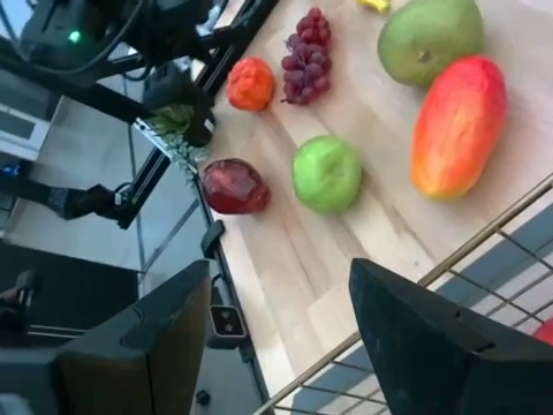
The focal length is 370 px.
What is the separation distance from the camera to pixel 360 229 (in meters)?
0.381

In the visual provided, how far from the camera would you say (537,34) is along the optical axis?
0.312m

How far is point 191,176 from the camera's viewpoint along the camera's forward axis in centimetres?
66.9

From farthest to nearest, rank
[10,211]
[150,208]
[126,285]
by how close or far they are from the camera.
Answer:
[10,211] > [150,208] > [126,285]

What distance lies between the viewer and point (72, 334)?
200.4cm

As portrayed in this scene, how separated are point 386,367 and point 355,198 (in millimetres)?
318

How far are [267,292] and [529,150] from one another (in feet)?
0.963

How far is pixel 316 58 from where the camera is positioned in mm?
457

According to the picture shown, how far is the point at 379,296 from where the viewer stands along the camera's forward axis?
0.088m

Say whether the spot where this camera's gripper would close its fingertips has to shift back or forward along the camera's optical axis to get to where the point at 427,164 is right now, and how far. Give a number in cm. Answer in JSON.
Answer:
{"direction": "forward", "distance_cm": 17.8}

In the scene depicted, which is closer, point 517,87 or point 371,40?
point 517,87

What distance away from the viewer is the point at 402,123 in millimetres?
380

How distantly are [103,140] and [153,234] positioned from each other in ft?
6.770

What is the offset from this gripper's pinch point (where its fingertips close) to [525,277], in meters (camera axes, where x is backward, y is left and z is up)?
(-0.162, -0.171, -0.029)

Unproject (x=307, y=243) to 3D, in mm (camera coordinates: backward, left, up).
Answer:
(-428, -33, -41)

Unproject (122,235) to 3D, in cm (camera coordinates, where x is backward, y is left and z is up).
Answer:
(-308.9, 132.4, -24.3)

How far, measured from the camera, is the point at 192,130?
24.53 inches

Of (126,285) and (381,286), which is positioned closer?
(381,286)

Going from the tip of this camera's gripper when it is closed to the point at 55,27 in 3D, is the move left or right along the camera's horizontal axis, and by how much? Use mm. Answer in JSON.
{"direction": "left", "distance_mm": 208}

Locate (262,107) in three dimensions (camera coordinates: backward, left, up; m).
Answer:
(-0.554, 0.023, 0.148)

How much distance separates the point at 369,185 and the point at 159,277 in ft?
7.455

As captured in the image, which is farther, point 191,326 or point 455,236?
point 455,236

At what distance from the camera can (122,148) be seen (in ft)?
11.680

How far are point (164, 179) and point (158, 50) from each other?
2.491 m

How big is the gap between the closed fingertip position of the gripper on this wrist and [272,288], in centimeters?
34.7

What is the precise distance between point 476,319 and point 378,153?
13.19 inches

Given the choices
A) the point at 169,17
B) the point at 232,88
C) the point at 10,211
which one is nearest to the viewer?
the point at 169,17
